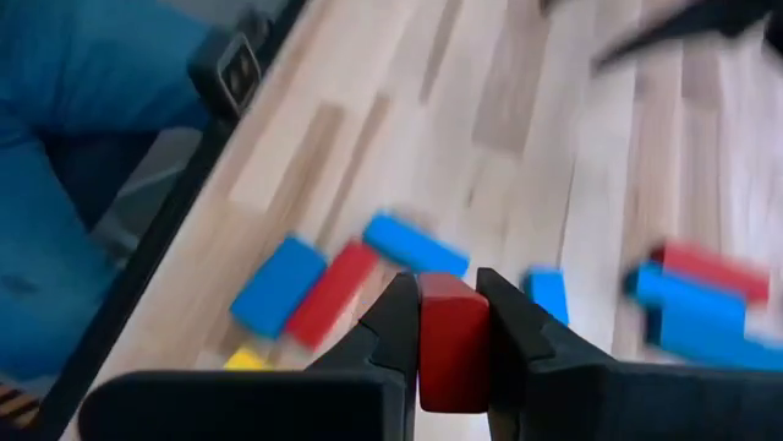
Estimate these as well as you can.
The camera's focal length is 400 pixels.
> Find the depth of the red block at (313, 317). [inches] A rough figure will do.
Around 10 inches.
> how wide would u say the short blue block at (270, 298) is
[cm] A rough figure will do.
Maybe 3 centimeters.
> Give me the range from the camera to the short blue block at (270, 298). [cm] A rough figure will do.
Maybe 24 centimeters.
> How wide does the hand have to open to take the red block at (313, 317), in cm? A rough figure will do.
About 2 centimeters.
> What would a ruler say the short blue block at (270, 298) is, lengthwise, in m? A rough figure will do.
About 0.06 meters.
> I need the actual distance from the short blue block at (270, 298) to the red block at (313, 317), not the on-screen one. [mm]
Just about 30 millimeters.
